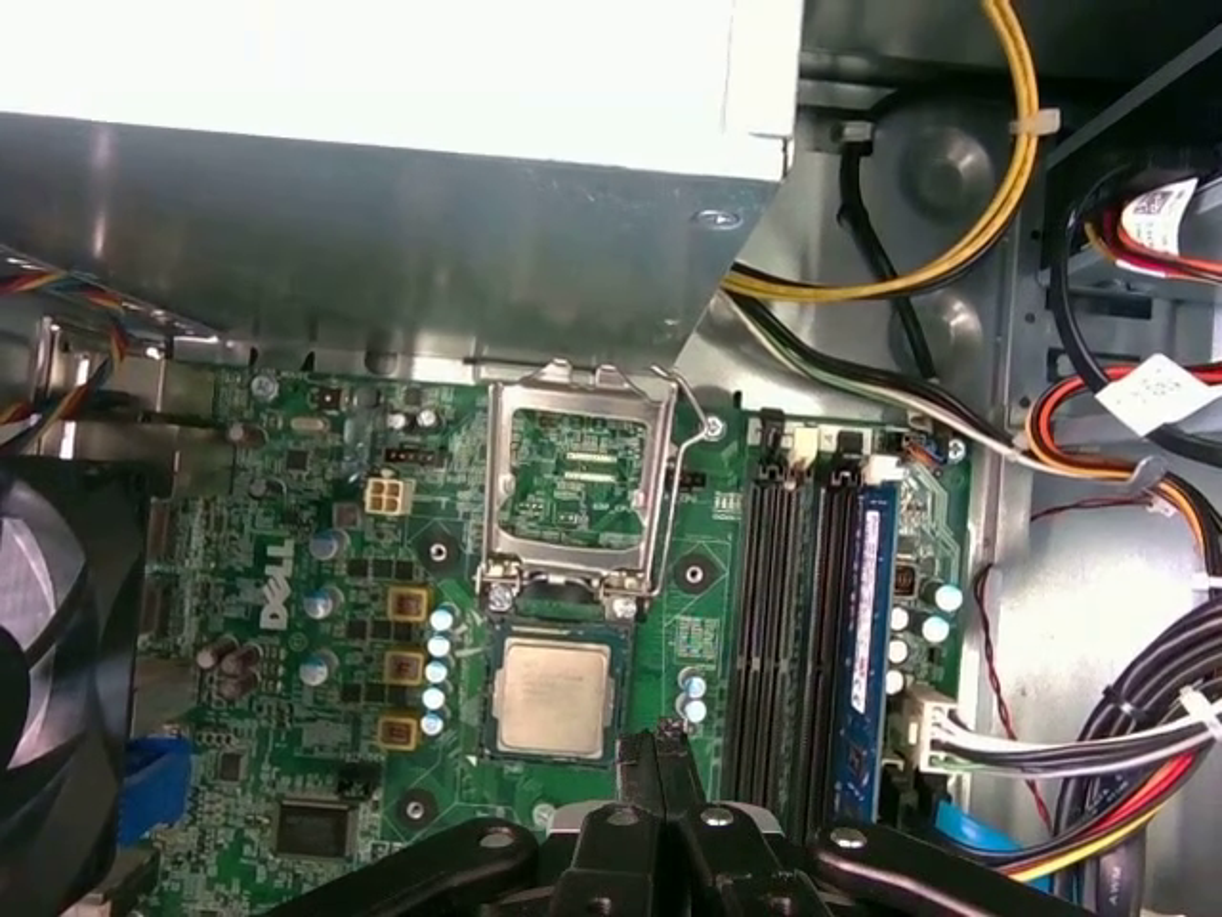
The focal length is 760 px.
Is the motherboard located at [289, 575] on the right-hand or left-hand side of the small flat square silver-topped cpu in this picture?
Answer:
left
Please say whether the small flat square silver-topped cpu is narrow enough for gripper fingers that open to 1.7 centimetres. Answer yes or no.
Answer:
no
